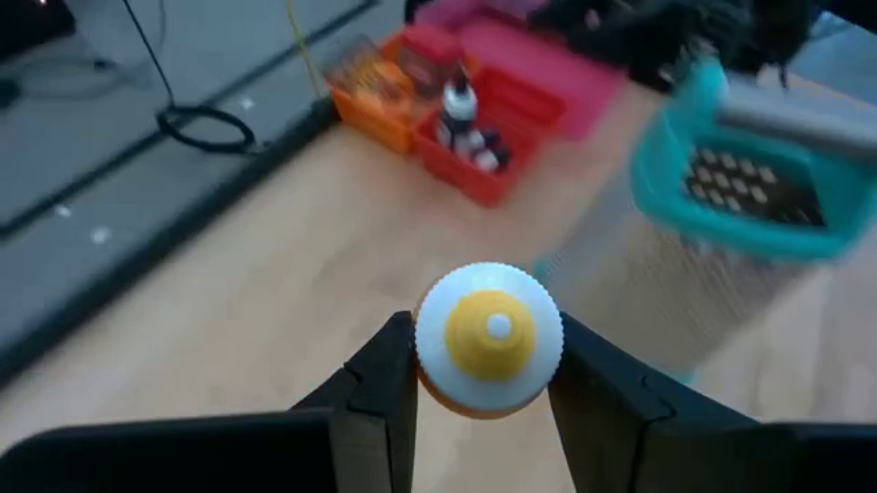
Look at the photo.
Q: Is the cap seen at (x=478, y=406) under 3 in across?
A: yes
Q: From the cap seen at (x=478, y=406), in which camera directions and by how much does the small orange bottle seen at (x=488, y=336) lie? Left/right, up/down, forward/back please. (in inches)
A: right: 0.1; up: 0.5; back: 0.1
